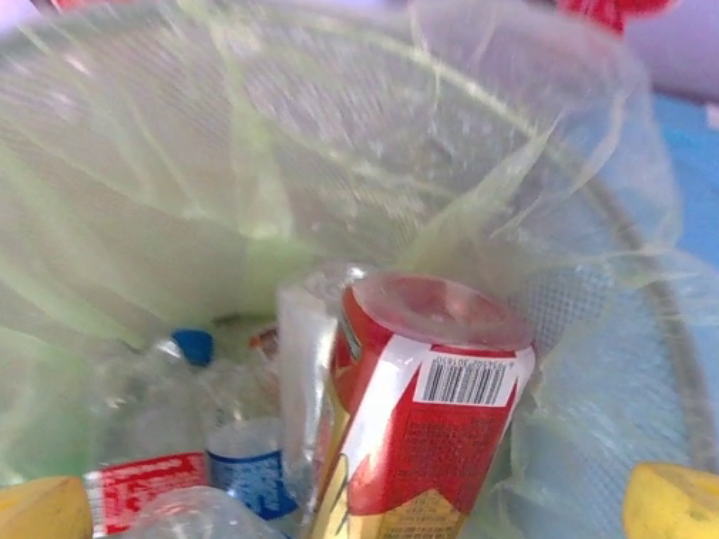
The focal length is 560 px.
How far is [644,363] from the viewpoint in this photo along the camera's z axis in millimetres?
154

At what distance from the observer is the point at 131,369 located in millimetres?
337

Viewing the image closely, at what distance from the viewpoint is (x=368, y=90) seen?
0.192 metres

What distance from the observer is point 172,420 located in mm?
334

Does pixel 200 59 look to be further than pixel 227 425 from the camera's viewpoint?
No

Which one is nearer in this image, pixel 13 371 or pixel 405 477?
pixel 405 477

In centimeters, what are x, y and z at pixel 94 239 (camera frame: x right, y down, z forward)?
(-11.5, -1.3, 23.6)

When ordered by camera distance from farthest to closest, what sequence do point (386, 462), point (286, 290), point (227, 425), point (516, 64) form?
point (227, 425)
point (286, 290)
point (386, 462)
point (516, 64)

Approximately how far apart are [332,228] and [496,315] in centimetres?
10.1

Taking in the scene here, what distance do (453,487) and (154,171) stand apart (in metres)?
0.167

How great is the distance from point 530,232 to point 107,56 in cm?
14.5

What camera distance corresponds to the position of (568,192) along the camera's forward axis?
0.530ft

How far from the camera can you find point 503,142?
17.5 cm

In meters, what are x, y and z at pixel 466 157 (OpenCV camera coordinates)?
(0.036, -0.038, 0.190)

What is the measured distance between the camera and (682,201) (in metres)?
0.298

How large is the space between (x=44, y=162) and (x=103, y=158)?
20mm

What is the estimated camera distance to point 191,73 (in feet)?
0.614

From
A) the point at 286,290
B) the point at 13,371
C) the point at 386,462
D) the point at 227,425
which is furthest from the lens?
the point at 227,425

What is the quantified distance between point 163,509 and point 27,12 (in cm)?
37.1

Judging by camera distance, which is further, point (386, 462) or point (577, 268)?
point (386, 462)

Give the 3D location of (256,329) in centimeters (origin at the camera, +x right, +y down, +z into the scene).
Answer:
(-7.5, 4.4, 40.4)

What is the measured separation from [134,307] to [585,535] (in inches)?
9.55

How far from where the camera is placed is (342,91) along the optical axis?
19.4 centimetres
